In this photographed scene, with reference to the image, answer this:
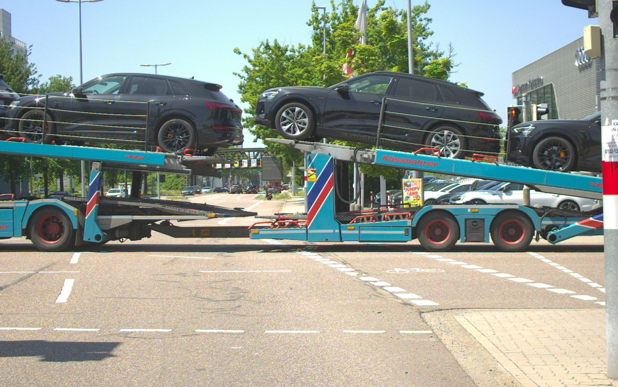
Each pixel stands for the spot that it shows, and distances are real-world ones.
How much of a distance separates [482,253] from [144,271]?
6493mm

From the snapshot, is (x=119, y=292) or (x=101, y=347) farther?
(x=119, y=292)

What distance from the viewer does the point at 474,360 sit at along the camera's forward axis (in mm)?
8985

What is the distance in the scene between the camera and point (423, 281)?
50.2 ft

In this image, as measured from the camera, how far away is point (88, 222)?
2195 cm

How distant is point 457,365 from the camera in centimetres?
880

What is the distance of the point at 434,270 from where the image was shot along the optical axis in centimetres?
1677

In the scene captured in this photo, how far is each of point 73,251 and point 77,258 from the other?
2.23m

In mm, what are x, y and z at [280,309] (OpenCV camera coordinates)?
(-316, 1275, 12266)

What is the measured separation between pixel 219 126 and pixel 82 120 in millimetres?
2777

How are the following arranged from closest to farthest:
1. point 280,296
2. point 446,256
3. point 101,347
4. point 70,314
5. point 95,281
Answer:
point 101,347 → point 70,314 → point 280,296 → point 95,281 → point 446,256

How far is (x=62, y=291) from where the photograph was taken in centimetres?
1409

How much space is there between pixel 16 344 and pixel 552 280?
8205mm

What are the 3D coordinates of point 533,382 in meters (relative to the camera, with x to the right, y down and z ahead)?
(1.61, 1.36, 7.98)

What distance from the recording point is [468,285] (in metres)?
14.7

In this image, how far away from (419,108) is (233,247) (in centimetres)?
483

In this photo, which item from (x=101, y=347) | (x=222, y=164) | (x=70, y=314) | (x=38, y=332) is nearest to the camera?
(x=101, y=347)

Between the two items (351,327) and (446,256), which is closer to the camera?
(351,327)

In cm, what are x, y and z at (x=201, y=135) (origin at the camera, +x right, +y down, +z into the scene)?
(-210, -113, 2155)

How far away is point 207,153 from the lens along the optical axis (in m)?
21.4

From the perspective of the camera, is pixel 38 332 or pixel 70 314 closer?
pixel 38 332

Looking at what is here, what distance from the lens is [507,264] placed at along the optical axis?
17800 mm

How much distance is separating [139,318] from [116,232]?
33.8 ft
